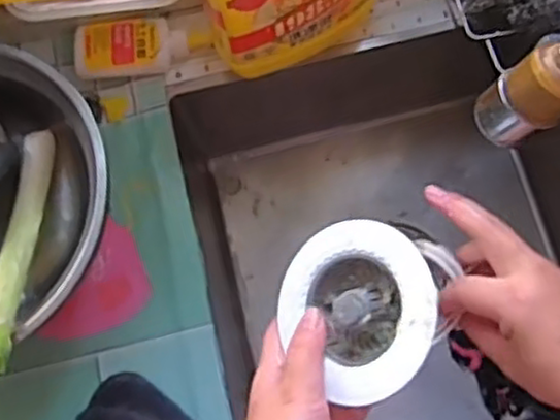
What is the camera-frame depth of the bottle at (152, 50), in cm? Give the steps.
Edge pixels: (74, 52), (213, 42)
Physical size parallel to the image plane ~ 13.2 cm
Size in the image = sqrt((213 - 74)**2 + (52 - 42)**2) = 139 px
Focal length ~ 740 px
Distance from the camera = focal length * physical size / size in the image = 740 * 13.2 / 139 = 70.3 cm
